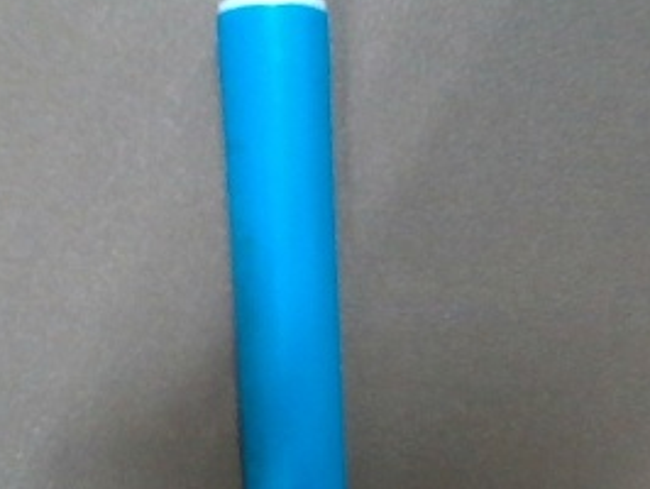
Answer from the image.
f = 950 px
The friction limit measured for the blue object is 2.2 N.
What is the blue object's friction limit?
2.2 N
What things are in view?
A blue cylindrical object with a white end lies on a plain grey-brown surface.
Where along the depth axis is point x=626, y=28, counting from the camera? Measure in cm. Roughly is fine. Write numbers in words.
fourteen centimetres
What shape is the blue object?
A long, straight cylinder.
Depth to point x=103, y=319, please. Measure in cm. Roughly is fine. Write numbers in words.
fourteen centimetres
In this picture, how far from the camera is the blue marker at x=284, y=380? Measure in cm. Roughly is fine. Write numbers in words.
thirteen centimetres
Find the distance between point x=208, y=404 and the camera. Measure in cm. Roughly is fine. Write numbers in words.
fourteen centimetres
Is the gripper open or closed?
Can't tell; no gripper is visible.
